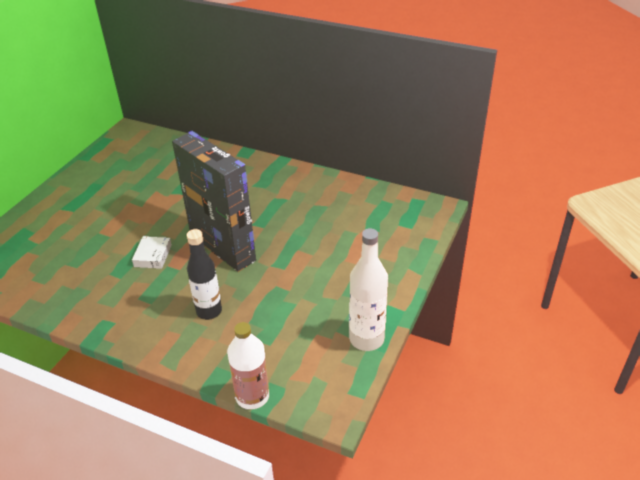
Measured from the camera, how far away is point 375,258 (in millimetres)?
1327

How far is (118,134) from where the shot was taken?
2.14 metres

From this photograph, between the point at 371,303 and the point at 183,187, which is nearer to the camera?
the point at 371,303

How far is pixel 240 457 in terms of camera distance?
0.82 m

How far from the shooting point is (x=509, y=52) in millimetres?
3784

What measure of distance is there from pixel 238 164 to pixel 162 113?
29.08 inches

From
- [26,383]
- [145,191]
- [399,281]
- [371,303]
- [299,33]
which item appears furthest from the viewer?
[145,191]

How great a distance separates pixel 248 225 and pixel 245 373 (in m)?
0.43

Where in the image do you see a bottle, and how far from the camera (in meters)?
(202,279), 1.464 meters

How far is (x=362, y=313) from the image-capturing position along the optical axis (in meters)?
1.40

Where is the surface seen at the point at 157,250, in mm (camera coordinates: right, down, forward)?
(-402, 26, 1690)

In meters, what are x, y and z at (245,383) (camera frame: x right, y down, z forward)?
(-0.143, 0.275, 1.311)

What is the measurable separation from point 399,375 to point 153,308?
2.958ft

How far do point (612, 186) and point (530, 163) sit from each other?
2.958 ft

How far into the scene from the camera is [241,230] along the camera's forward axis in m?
1.59

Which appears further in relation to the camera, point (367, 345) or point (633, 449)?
point (633, 449)

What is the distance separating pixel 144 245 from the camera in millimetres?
1705

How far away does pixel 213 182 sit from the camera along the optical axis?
59.92 inches
